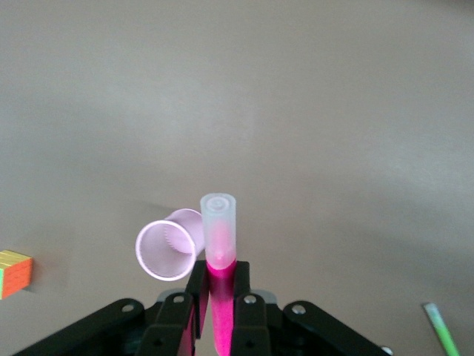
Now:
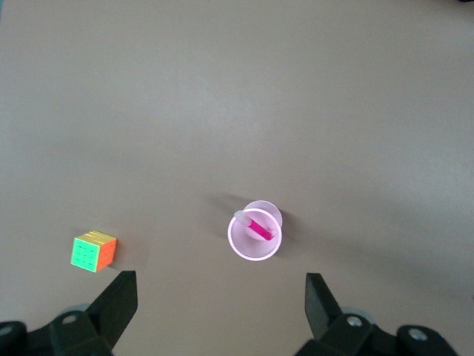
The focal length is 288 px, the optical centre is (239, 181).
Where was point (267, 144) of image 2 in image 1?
[188, 144]
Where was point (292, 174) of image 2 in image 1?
[217, 178]
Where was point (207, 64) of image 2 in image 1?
[117, 56]
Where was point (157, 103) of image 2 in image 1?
[65, 102]
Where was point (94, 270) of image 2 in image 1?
[0, 297]
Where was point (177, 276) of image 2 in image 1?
[100, 297]
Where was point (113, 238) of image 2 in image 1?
[27, 257]
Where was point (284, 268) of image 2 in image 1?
hidden
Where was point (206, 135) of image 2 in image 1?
[121, 136]
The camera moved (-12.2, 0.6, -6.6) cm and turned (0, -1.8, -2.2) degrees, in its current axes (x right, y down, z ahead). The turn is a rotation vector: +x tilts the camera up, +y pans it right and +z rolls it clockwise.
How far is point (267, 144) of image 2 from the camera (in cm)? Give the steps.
Match in image 1: (188, 144)
Lens distortion: small
Without the rotation = (188, 144) rotated by (0, 1.8, 2.2) degrees = (199, 142)
Disparity in x = 199 - 267 = -68 px
Pixels from centre = 199 - 239 = -40 px
Depth = (focal length * move right - pixels from centre * move ahead) / disparity = (288 * (-12.2) - (-40) * (-6.6)) / (-68) = (-3513.6 - 264) / (-68) = -3777.6 / (-68) = 55.6 cm
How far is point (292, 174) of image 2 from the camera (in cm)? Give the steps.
Match in image 1: (217, 178)
Lens distortion: small
Without the rotation = (217, 178) rotated by (0, 1.8, 2.2) degrees = (226, 177)
Disparity in x = 226 - 292 = -66 px
Pixels from centre = 226 - 239 = -13 px
Depth = (focal length * move right - pixels from centre * move ahead) / disparity = (288 * (-12.2) - (-13) * (-6.6)) / (-66) = (-3513.6 - 85.8) / (-66) = -3599.4 / (-66) = 54.5 cm
